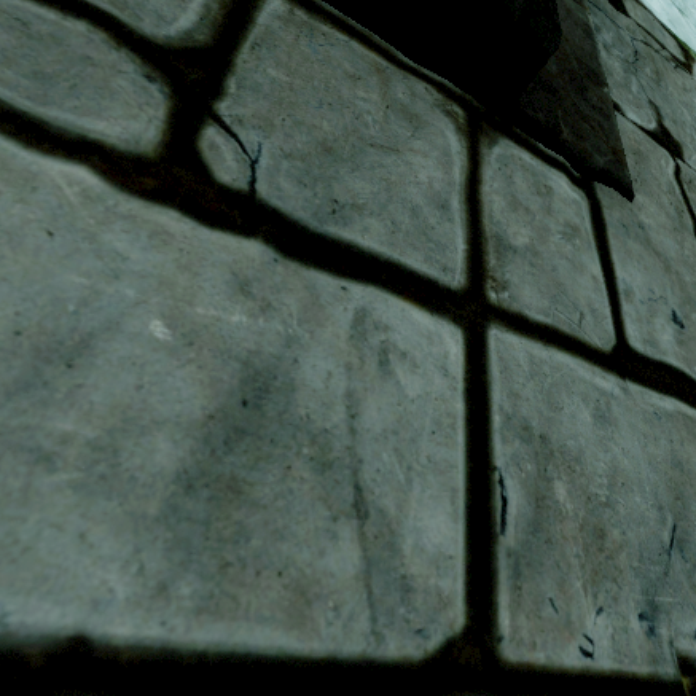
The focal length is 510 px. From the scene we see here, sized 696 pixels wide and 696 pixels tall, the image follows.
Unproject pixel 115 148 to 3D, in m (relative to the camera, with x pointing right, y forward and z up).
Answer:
(-0.30, 0.69, 0.27)

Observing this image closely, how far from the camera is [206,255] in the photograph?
2.27 feet

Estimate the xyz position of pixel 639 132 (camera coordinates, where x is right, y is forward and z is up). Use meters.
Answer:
(1.04, 1.67, 0.77)

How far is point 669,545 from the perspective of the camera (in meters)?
0.92

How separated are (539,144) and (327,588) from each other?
1.18 metres

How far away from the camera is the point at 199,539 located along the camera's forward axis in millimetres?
570

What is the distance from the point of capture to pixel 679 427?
3.54 feet

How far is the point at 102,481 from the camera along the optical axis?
0.54m

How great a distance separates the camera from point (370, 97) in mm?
990

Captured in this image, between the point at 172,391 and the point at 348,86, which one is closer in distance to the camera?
the point at 172,391

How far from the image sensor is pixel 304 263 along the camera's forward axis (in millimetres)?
786

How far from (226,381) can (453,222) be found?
1.88 ft

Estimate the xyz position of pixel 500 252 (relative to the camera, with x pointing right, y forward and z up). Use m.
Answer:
(0.32, 1.01, 0.20)

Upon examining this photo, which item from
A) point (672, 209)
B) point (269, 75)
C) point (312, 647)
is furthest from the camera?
point (672, 209)

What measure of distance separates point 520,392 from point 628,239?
72cm

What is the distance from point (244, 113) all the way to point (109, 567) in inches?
26.2

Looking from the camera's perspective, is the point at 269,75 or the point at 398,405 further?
the point at 269,75

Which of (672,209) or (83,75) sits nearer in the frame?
(83,75)

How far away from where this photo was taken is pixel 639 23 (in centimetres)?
229

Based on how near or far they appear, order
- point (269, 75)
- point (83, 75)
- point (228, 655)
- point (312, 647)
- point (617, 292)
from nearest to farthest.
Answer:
point (228, 655), point (312, 647), point (83, 75), point (269, 75), point (617, 292)

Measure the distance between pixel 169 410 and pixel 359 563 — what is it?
29cm

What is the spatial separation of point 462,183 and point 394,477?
2.14 feet

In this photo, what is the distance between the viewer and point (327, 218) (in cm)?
83
